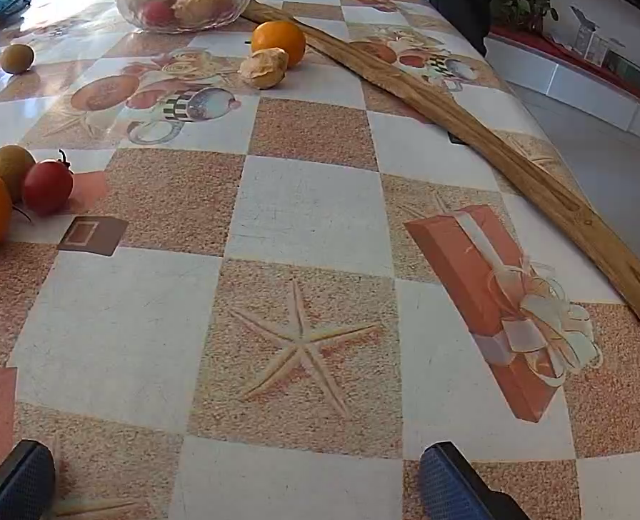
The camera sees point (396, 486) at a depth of 10.8 centimetres.
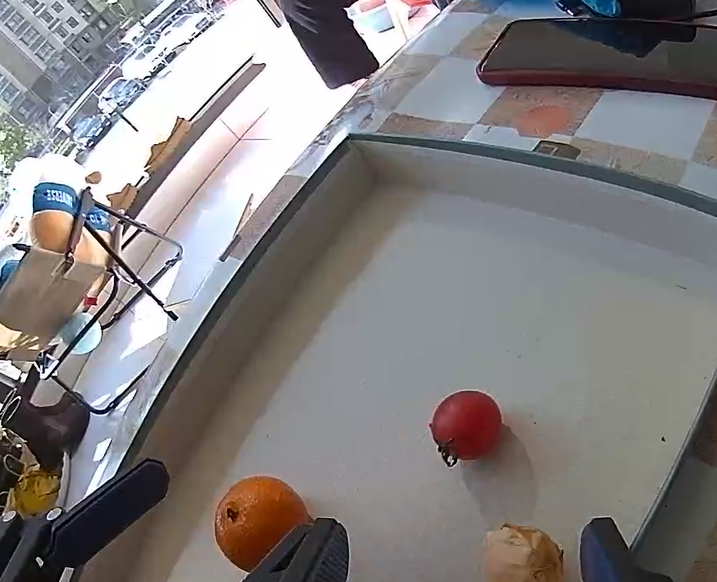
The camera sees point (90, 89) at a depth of 197.8 centimetres.
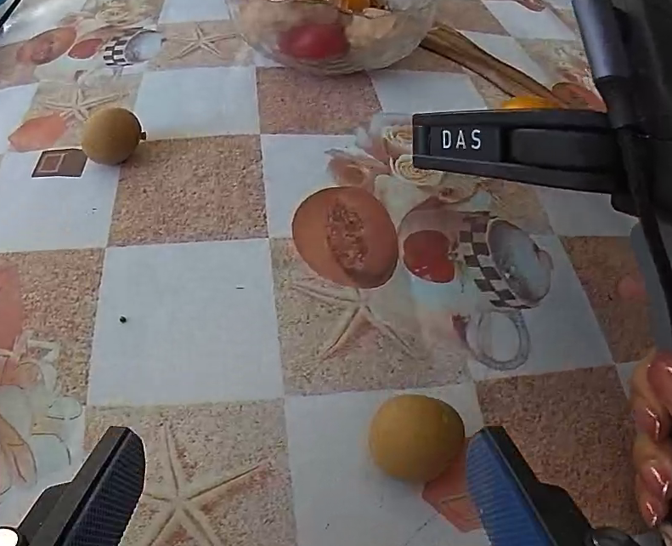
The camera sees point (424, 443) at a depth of 13.5 centimetres.
